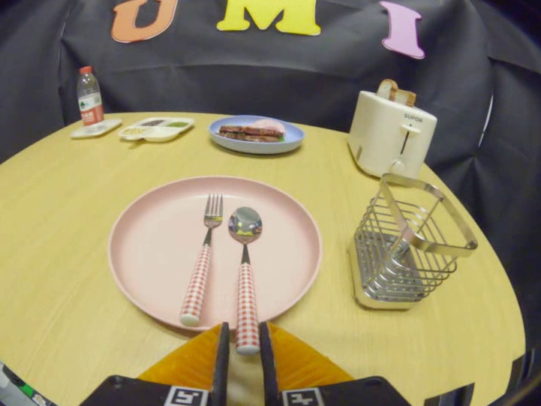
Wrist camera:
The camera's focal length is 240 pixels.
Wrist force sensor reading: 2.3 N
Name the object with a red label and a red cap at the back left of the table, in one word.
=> Bottle
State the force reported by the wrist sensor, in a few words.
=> 2.3 N
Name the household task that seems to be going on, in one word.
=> Tableware-sorting
Need depth of the fork seen at x=201, y=265 from the camera. (Unit: meters)
=> Roughly 0.184 m.
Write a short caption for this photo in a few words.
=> Gripper facing a laid breakfast table
